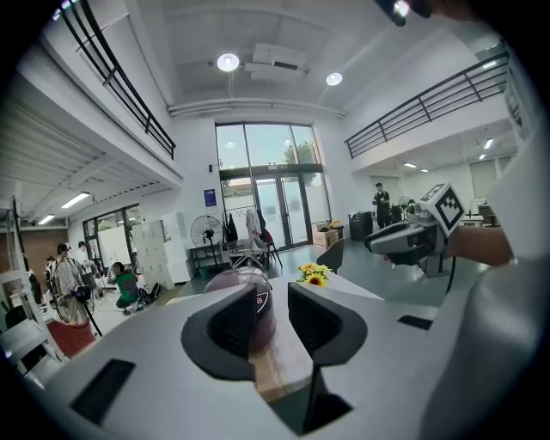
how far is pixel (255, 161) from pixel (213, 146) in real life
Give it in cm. 135.2 cm
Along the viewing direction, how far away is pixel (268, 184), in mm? 3943 mm
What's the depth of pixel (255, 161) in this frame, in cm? 385.3 cm
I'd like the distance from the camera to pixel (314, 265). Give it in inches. 26.3 in
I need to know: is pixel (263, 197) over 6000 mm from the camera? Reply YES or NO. NO
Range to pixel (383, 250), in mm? 183 mm
